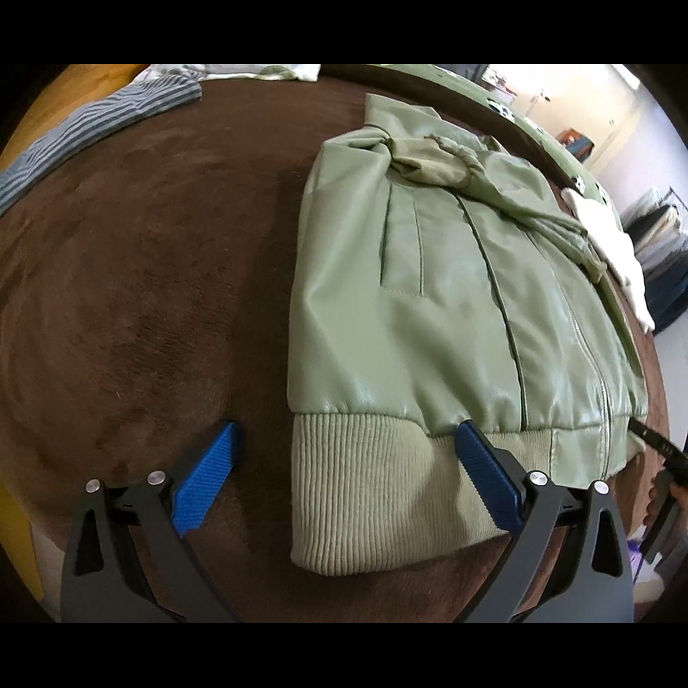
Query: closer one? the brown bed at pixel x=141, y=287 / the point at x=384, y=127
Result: Pretty sure it's the brown bed at pixel x=141, y=287.
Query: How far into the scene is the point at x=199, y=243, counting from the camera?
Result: The camera is 12.9 cm from the point at x=199, y=243.
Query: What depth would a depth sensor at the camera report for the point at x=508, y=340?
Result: It's about 14.3 cm away.
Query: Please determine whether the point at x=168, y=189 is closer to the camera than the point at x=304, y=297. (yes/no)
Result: no
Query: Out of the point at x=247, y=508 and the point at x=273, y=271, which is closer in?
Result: the point at x=247, y=508
